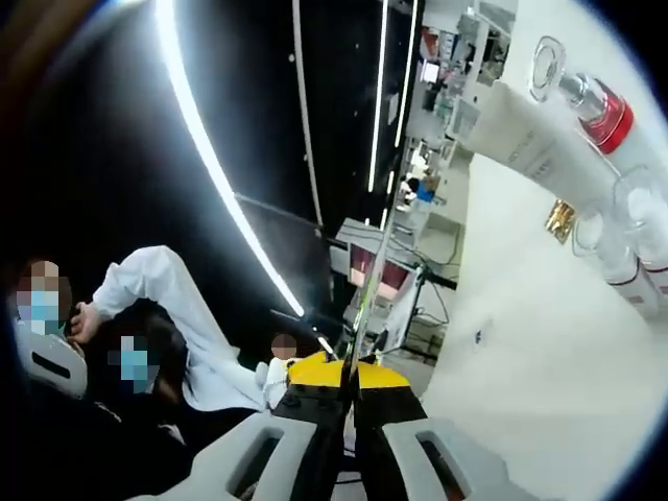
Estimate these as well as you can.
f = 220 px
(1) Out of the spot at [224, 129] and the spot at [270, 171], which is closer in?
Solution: spot at [224, 129]
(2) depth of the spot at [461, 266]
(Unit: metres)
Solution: 0.65
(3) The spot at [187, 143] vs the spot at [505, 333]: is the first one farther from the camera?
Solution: yes
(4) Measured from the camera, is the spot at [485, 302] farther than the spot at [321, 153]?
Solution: no
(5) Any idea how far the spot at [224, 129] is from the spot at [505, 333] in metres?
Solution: 2.59
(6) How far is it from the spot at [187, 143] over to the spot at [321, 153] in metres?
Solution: 2.47
